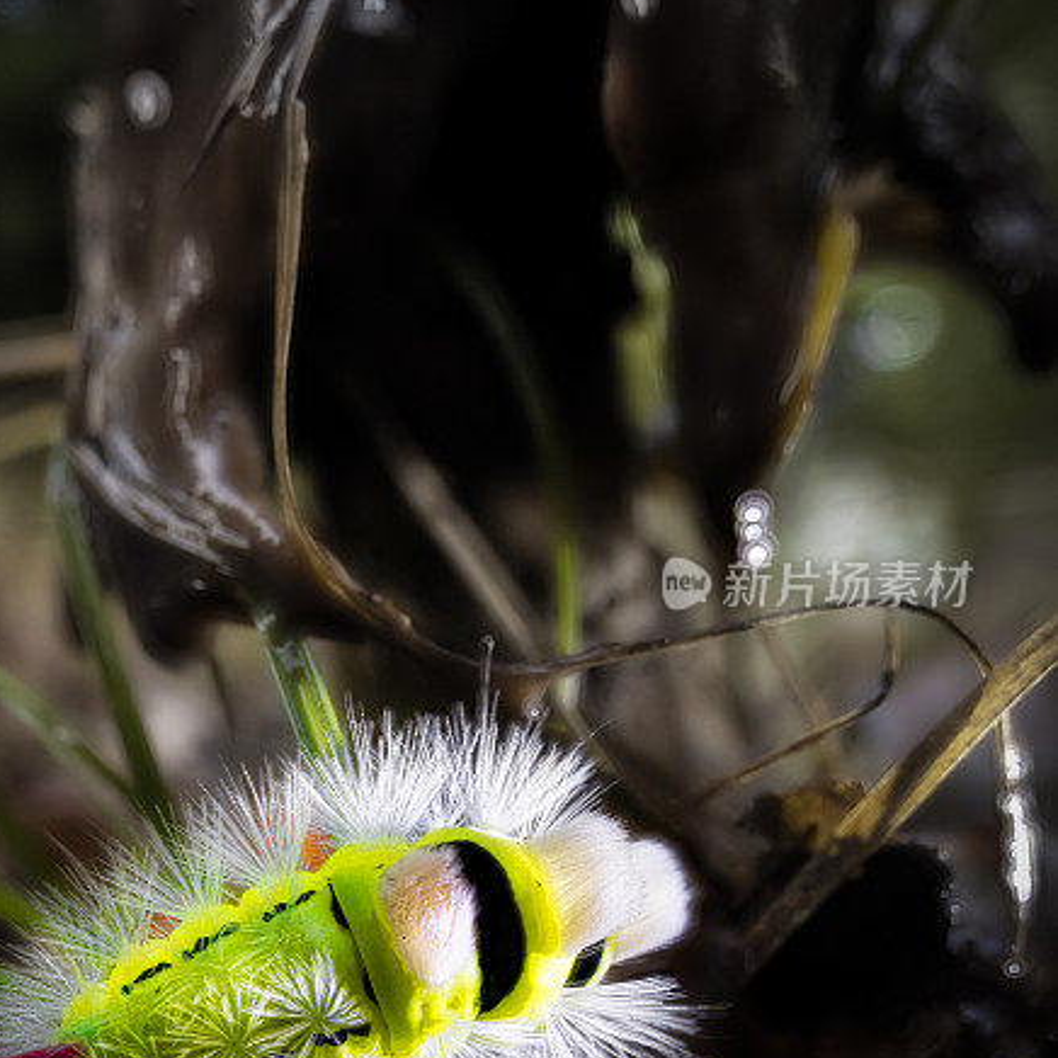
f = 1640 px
The blade of grass seen at (544, 447) and the thin grass stalk seen at (107, 649) are 0.029 metres apart.
Between the green caterpillar seen at (333, 988) and the highlighted grass blade seen at (302, 690), the distance is 0.017 metres.
The Euclidean distance from the surface at (175, 896) to the surface at (704, 100) measures 0.050 metres.
From the surface at (1022, 1013) to the surface at (782, 1042) it is 0.012 metres.
Comparing the thin grass stalk seen at (107, 649) and the green caterpillar seen at (333, 988), the more distant object is the thin grass stalk.
The camera sees the highlighted grass blade seen at (302, 690) at a depth of 0.081 metres.
The image puts the blade of grass seen at (544, 447) at a depth of 0.099 metres.
The distance from the camera to the surface at (1022, 1013) is 0.081 metres.
